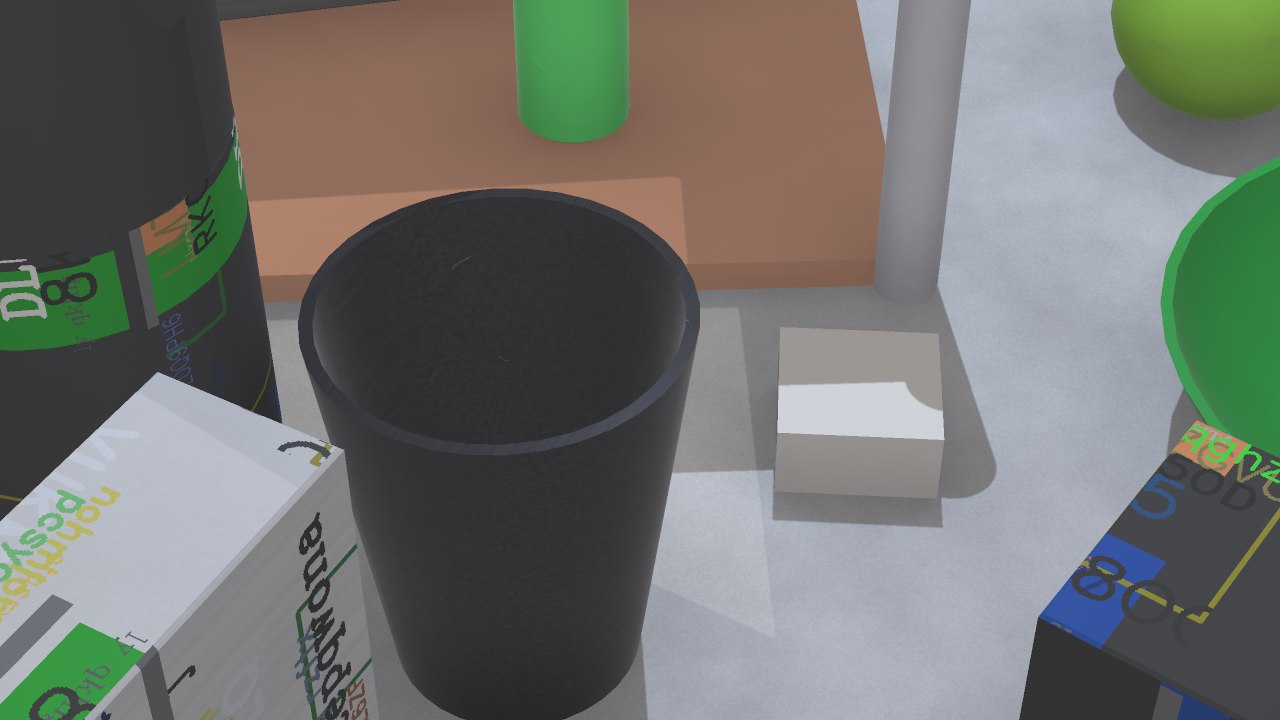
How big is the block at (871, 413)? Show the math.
True size ≈ 4.1 cm
Edges: (776, 409), (942, 416)
Apparent size = √((942 − 776)² + (416 − 409)²) = 166 px
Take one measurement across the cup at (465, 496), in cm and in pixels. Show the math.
True size ≈ 11.9 cm
Edges: (427, 698), (524, 189)
Apparent size = √((524 − 427)² + (698 − 189)²) = 518 px
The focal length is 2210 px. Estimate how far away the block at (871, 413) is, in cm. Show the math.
Depth = focal length × true size ÷ apparent size = 2210 × 4.1 ÷ 166 = 54.6 cm
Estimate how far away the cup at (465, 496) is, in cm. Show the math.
Depth = focal length × true size ÷ apparent size = 2210 × 11.9 ÷ 518 = 50.8 cm
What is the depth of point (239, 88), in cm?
67.0
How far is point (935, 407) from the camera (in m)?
0.551
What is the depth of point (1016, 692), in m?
0.512
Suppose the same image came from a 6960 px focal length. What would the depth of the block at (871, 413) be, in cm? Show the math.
Depth = focal length × true size ÷ apparent size = 6960 × 4.1 ÷ 166 = 171.9 cm
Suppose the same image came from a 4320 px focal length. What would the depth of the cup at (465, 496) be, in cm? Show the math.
Depth = focal length × true size ÷ apparent size = 4320 × 11.9 ÷ 518 = 99.2 cm
